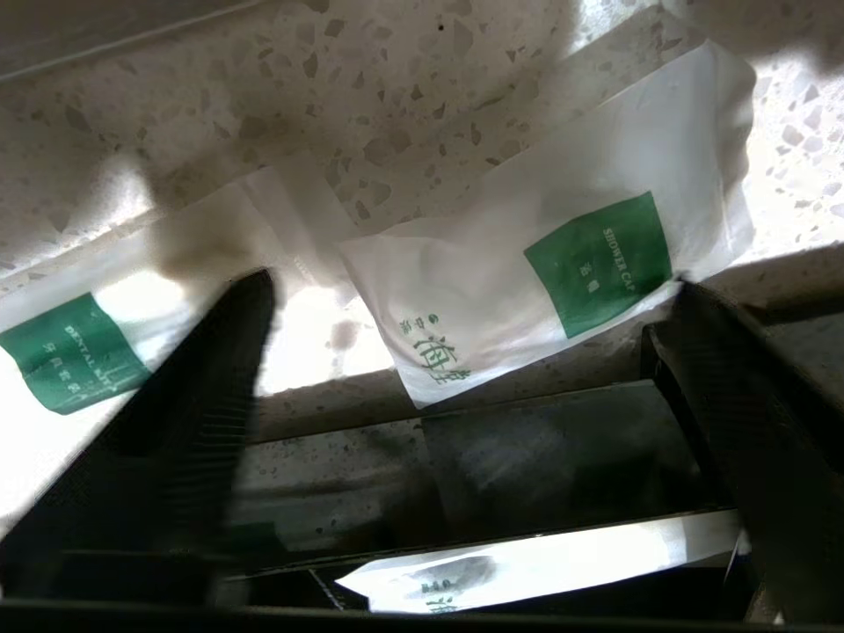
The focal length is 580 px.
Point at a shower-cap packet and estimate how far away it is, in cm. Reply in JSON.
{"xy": [569, 256], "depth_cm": 11.8}
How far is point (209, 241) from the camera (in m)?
0.12
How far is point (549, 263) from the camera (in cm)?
11.9
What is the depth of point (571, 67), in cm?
11.0
